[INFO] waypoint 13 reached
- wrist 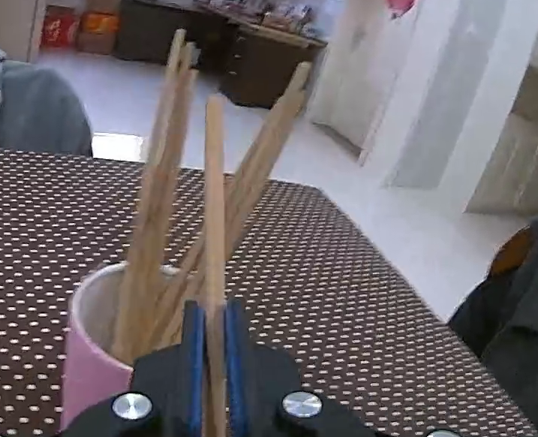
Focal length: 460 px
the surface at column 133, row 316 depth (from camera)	225 mm
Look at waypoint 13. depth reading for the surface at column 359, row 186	3108 mm
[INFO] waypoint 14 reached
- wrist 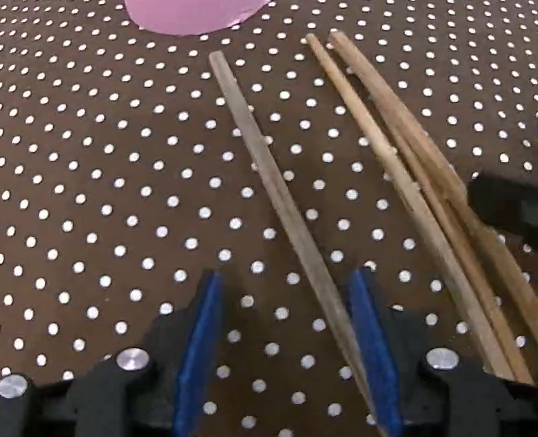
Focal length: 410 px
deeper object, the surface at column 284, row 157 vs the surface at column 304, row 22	The surface at column 304, row 22
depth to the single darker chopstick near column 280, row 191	142 mm
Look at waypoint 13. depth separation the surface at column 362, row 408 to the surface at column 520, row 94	2677 mm
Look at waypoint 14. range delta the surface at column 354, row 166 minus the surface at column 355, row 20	-34 mm
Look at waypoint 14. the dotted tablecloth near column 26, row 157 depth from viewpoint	152 mm
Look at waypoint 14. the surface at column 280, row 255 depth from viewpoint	135 mm
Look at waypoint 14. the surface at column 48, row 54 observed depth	177 mm
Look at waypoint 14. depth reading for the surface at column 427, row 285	129 mm
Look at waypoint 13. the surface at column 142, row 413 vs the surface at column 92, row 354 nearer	The surface at column 142, row 413
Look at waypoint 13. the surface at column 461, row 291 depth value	2276 mm
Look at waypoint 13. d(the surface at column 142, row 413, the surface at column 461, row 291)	2461 mm
